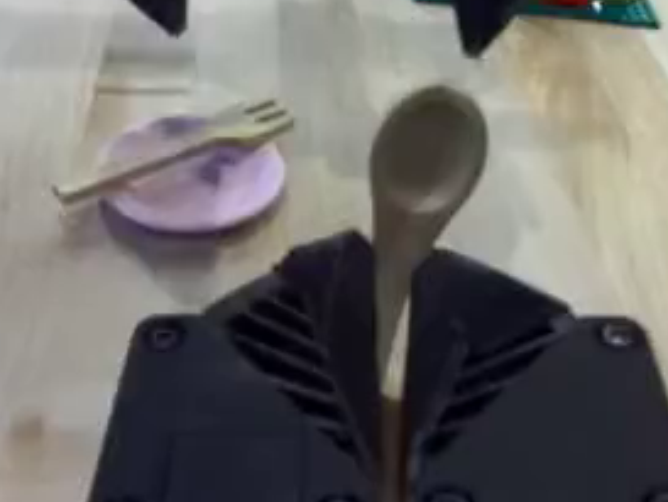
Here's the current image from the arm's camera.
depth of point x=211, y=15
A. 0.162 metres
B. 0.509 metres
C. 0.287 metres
B
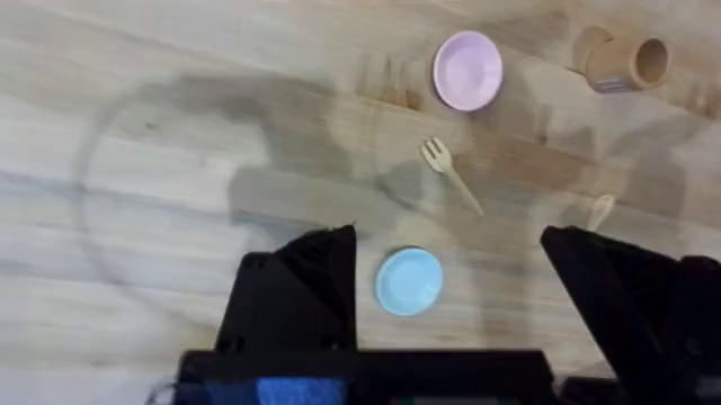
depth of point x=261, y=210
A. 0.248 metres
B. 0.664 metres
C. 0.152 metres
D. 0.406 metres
D
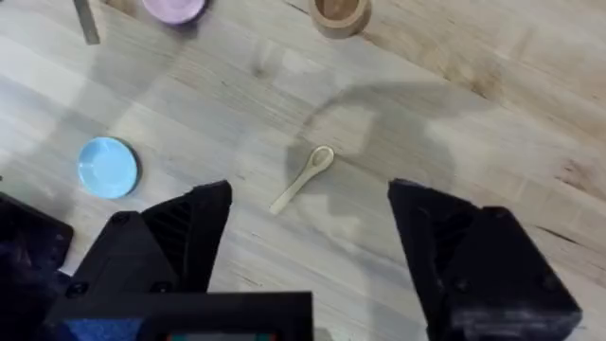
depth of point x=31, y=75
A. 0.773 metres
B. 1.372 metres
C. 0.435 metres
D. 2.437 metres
C
